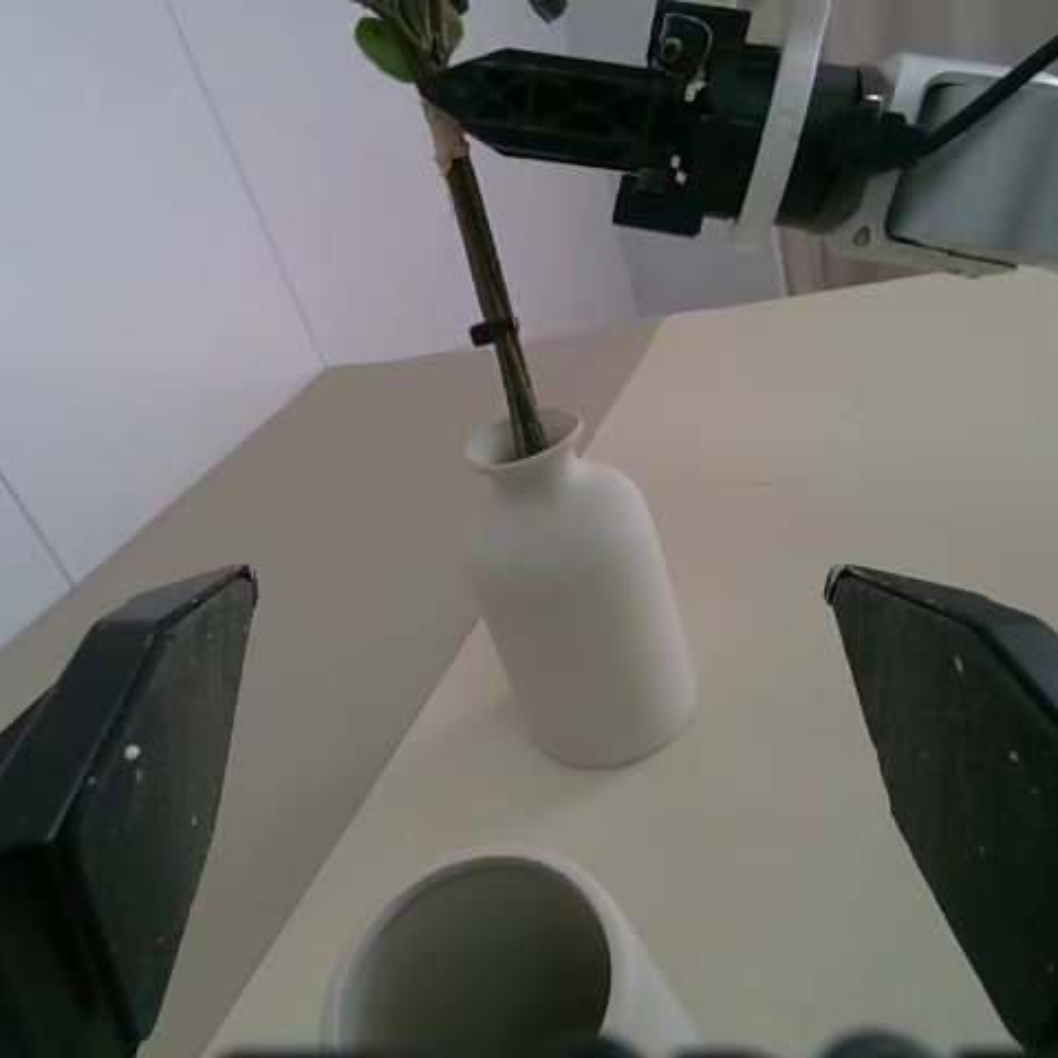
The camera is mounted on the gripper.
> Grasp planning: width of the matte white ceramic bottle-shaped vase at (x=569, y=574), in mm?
75
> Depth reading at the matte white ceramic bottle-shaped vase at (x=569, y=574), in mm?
326
